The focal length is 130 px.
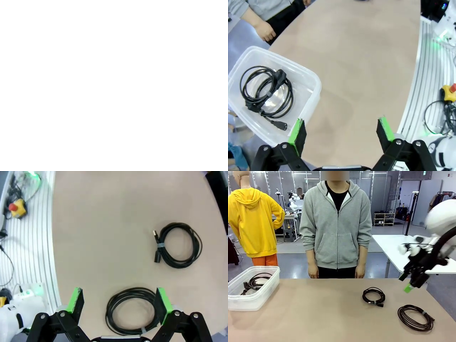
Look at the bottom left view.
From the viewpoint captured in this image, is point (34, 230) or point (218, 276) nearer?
point (218, 276)

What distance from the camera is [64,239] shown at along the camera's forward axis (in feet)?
1.198

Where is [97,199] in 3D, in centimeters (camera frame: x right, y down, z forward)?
(-5.2, -18.3, 36.6)

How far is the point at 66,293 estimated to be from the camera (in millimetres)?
359

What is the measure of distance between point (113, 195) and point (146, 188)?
111 mm

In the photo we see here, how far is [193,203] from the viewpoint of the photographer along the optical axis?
0.346 meters

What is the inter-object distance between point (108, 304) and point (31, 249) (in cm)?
45.9

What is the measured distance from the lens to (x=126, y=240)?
35.4 centimetres

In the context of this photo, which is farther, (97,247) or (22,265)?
(22,265)

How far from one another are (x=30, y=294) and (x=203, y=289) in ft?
2.221

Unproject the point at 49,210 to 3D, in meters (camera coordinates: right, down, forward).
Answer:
(-0.309, -0.228, 0.529)

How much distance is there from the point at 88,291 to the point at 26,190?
2.259 feet

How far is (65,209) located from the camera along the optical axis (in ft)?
1.216

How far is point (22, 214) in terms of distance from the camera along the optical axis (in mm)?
516

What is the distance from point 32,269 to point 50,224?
0.223 meters

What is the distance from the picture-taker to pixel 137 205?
357 mm

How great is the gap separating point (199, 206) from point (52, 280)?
2.100 feet

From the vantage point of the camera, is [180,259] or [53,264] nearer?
[180,259]

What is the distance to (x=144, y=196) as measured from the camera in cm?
35.8

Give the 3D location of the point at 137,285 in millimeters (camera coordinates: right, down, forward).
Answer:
(63, 74, 347)

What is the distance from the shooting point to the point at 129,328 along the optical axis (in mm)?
344
